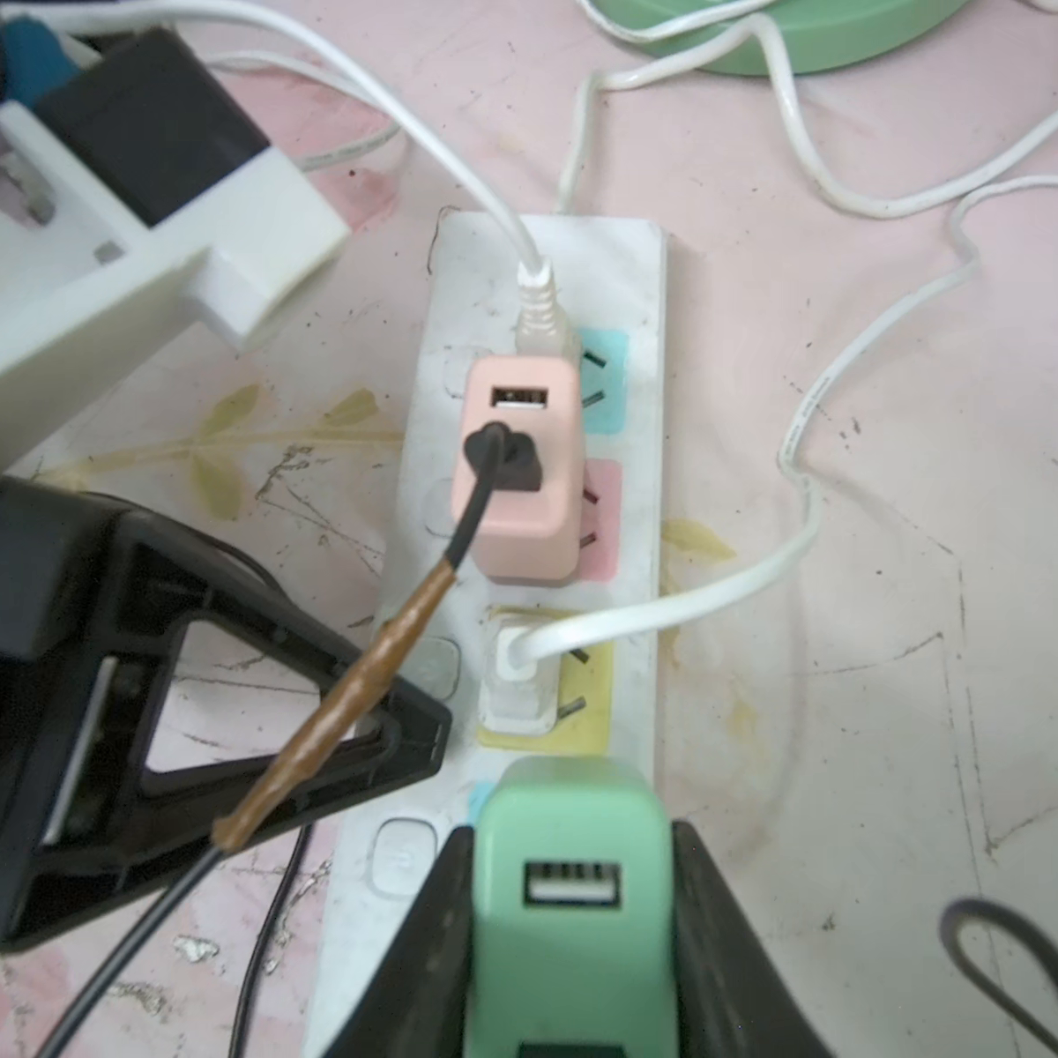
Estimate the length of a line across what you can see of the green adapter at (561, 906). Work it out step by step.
Physical size ≈ 2.5 cm
Opposite edges: (473, 906), (672, 906)
Apparent size = 672 - 473 = 199 px
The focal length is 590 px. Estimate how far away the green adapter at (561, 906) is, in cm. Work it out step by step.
Distance = focal length × physical size / apparent size = 590 × 2.5 / 199 = 7.4 cm
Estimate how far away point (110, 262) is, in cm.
10.8
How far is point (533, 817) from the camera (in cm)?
7.8
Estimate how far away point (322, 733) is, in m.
0.090
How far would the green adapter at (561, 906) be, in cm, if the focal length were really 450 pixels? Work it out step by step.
Distance = focal length × physical size / apparent size = 450 × 2.5 / 199 = 5.7 cm
